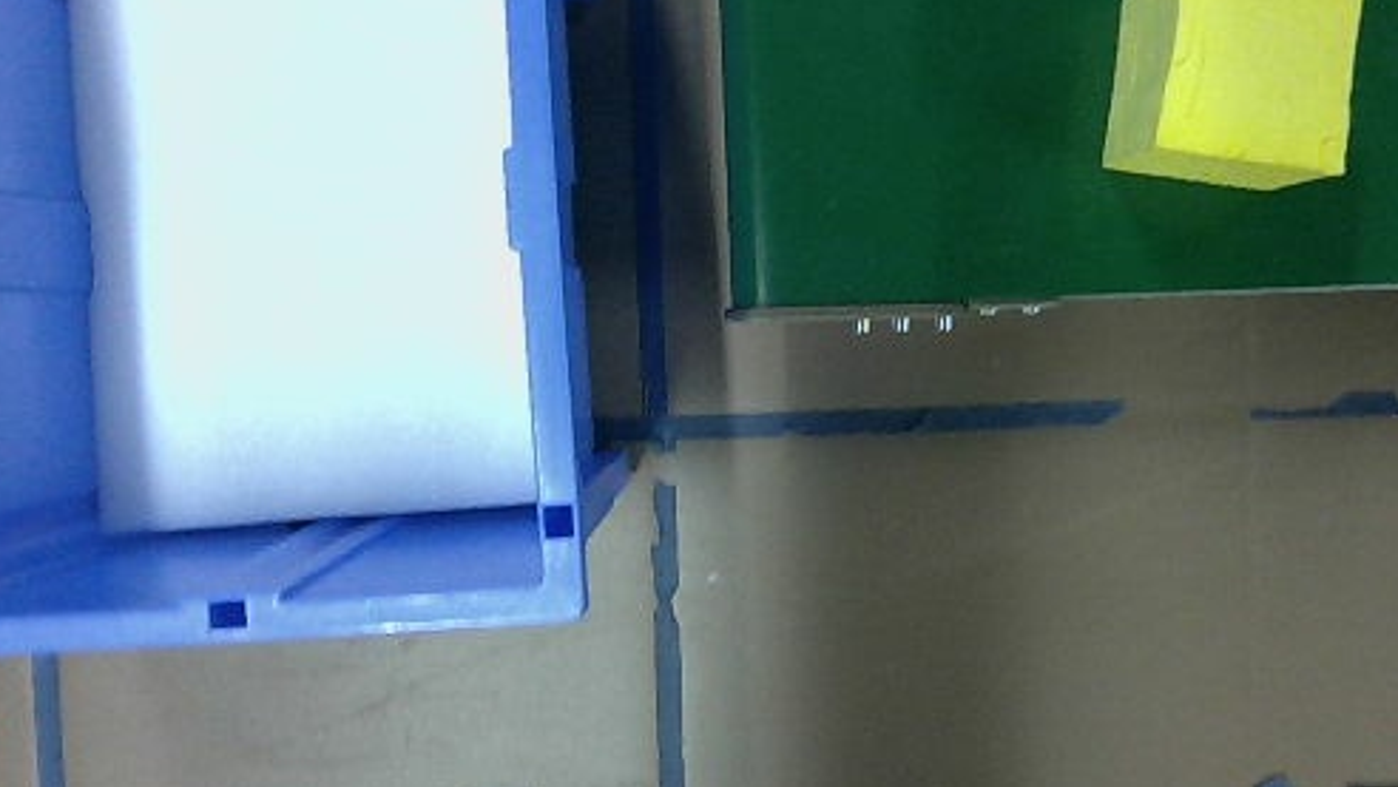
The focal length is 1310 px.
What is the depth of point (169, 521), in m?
0.476
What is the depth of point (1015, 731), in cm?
53.0
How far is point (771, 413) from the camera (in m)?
0.521
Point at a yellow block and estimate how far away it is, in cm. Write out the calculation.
Position in the image: (1237, 44)
Endpoints: (1119, 54), (1350, 83)
Span in pixels = √((1350 − 1119)² + (83 − 54)²) = 233 px
Real span ≈ 7.4 cm
Depth = focal length × real span ÷ span in pixels = 1310 × 7.4 ÷ 233 = 41.6 cm
